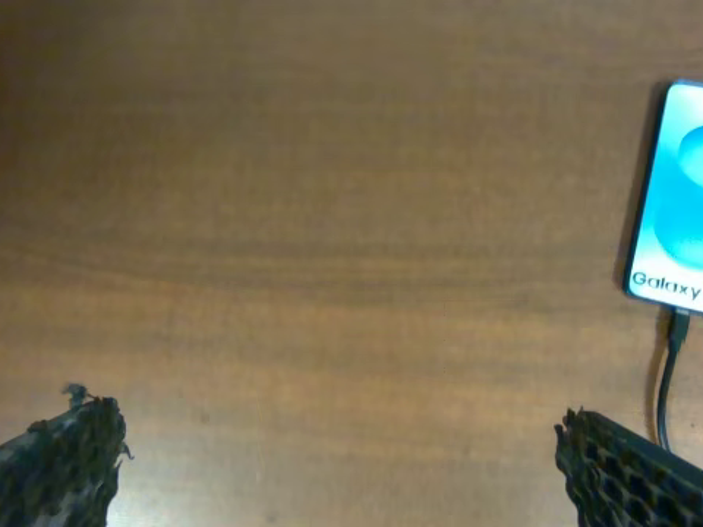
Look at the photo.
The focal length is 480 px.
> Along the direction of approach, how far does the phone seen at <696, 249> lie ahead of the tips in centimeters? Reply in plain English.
Roughly 21.6 cm.
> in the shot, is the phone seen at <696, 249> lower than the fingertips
No.
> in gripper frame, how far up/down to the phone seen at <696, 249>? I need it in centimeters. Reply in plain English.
It's 5.8 cm down in the gripper's frame.
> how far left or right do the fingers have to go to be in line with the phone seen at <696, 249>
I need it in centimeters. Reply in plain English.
I'd say 23.1 cm right.
